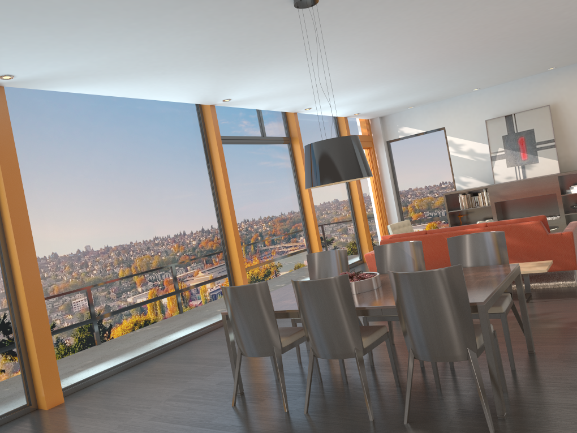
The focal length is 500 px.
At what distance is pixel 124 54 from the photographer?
4635 mm

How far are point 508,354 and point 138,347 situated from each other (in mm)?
4106

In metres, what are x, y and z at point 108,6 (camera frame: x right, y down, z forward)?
(-1.30, -1.52, 3.62)

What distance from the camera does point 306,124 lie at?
32.1ft

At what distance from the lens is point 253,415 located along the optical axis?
12.4 feet

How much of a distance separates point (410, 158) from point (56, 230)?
8292 millimetres

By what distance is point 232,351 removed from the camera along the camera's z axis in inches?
166

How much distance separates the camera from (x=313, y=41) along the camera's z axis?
17.2ft

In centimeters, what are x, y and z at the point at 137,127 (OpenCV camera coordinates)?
(-193, -114, 639)

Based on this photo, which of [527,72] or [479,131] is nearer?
[527,72]

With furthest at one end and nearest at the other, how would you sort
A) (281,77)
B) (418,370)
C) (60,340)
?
(281,77) → (60,340) → (418,370)

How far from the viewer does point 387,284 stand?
4.08 meters

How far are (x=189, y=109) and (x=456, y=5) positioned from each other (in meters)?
3.85

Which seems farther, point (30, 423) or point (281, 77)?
point (281, 77)

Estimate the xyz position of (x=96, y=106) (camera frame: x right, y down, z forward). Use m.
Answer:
(-2.28, -1.31, 5.94)

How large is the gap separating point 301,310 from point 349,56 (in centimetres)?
369

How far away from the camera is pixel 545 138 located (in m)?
9.68

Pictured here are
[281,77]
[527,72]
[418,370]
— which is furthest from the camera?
[527,72]

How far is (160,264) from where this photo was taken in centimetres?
639

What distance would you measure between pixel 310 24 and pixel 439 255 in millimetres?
3369

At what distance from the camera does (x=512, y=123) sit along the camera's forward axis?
10044 mm

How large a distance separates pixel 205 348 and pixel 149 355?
0.68m

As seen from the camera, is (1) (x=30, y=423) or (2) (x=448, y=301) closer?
(2) (x=448, y=301)
